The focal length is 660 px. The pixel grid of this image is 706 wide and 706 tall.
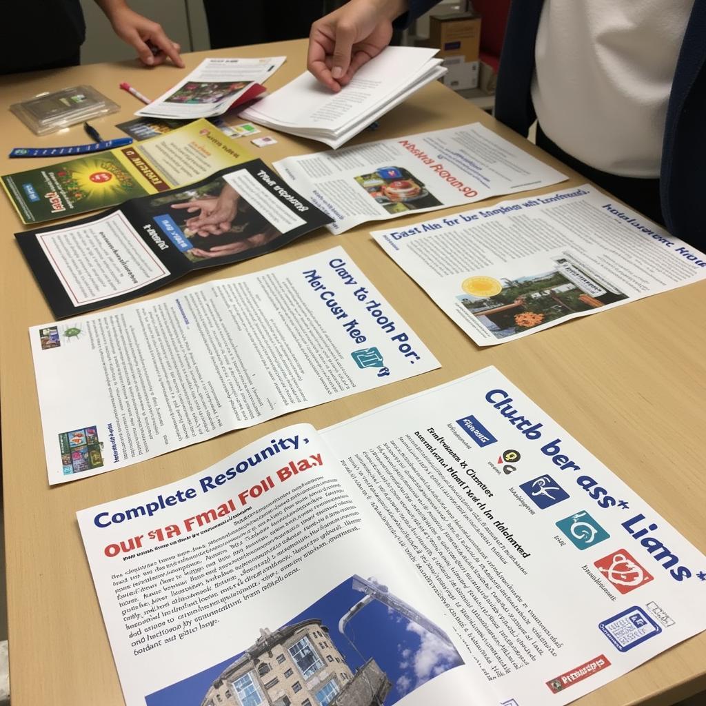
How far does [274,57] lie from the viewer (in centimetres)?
135

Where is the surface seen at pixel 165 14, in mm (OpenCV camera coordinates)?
(-683, -1234, 2400)

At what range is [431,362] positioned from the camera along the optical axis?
0.64 meters

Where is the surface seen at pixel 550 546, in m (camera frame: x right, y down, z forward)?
(0.14, 0.14, 0.47)

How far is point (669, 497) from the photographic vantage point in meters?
0.51

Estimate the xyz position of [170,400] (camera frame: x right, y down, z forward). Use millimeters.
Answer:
(-170, 45, 614)

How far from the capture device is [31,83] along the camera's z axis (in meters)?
1.26

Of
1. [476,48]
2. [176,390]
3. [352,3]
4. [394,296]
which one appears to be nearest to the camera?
[176,390]

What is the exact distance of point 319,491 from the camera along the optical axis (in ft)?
1.69

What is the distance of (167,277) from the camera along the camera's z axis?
767 millimetres

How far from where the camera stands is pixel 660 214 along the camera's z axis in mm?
919

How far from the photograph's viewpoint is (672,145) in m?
0.76

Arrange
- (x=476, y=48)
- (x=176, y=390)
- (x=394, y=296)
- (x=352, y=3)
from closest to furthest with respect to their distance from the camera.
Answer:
(x=176, y=390), (x=394, y=296), (x=352, y=3), (x=476, y=48)

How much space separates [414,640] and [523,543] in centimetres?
11

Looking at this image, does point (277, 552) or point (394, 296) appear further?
point (394, 296)

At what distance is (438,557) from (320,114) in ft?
2.70

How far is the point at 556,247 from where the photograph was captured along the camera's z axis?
0.80 metres

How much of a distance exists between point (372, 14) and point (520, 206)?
1.58 feet

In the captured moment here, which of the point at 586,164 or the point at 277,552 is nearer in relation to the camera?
the point at 277,552

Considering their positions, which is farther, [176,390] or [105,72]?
[105,72]

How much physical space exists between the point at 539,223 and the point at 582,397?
0.32m

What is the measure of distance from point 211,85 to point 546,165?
2.11 feet

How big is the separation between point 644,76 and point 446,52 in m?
1.82
